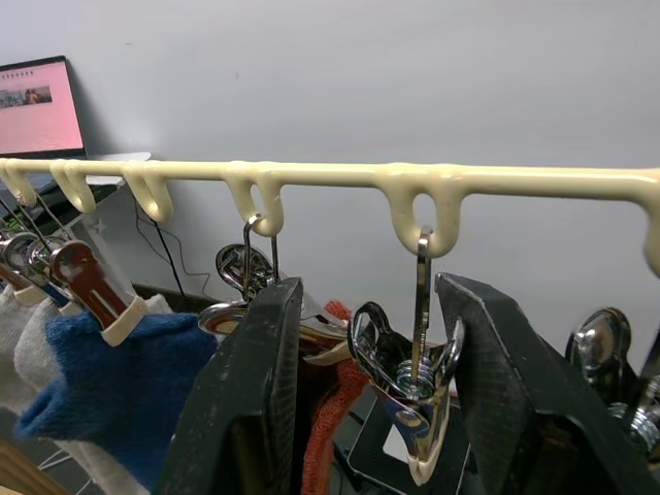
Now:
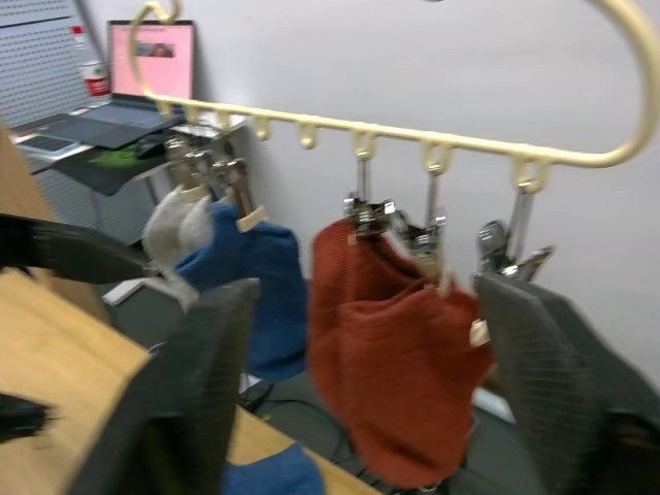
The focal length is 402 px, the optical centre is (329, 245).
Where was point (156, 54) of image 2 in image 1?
[30, 101]
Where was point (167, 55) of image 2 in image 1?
[44, 100]
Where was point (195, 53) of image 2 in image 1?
[77, 93]
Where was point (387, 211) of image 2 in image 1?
moved
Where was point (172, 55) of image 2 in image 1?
[50, 99]
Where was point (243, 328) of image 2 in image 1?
on the gripper
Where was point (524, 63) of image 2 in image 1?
[441, 39]
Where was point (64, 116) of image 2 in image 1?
out of view
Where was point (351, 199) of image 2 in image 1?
moved
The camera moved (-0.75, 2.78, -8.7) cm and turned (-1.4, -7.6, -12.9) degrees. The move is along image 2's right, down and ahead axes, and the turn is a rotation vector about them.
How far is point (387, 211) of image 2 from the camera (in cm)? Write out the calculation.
In image 1: it moved, so can't triangulate
Depth ≈ 19.4 cm
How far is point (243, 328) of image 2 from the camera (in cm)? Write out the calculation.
In image 1: it moves with the camera, so can't triangulate
Depth ≈ 9.1 cm
